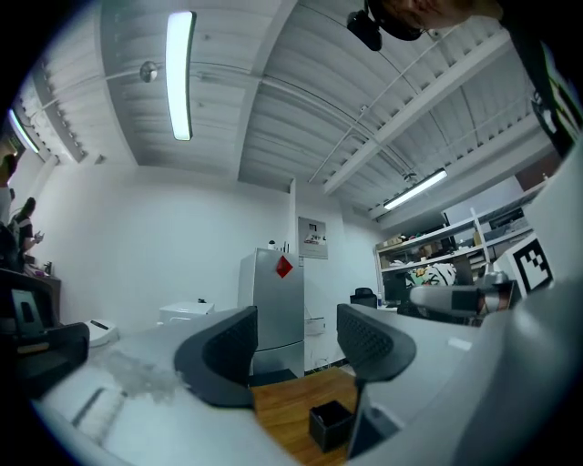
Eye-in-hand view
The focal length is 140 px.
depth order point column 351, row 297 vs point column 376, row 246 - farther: Point column 376, row 246.
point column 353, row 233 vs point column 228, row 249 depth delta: 3.5ft.
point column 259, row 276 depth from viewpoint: 3.4ft.
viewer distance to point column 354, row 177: 6.8ft.
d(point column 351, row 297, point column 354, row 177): 6.3ft.
